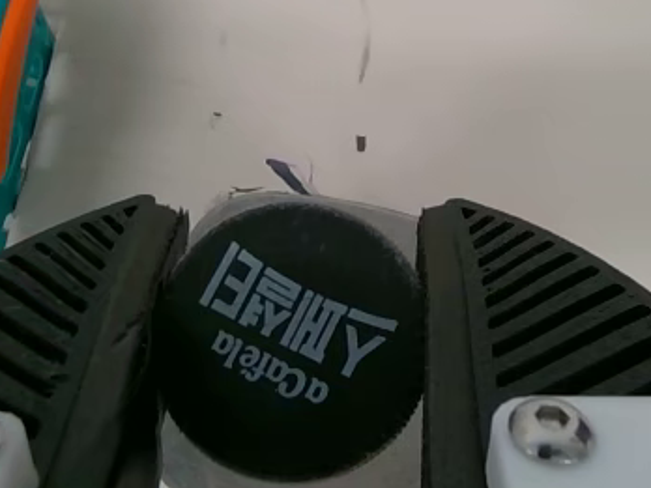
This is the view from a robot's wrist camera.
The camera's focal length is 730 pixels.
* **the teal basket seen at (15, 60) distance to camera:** 22.3cm
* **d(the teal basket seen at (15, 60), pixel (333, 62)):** 12.2cm
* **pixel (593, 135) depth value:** 28.7cm
